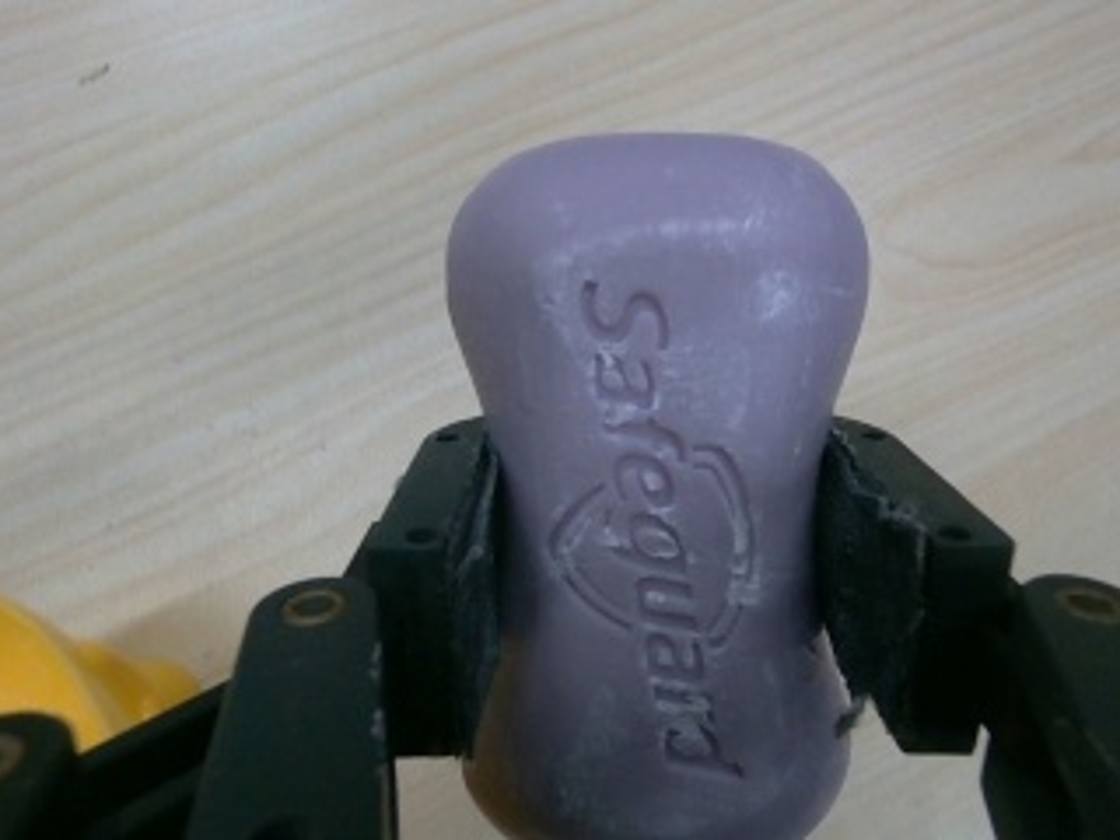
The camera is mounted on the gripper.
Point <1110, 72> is zero centimetres above the work surface.
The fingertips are eight centimetres off the work surface.
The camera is nineteen centimetres above the work surface.
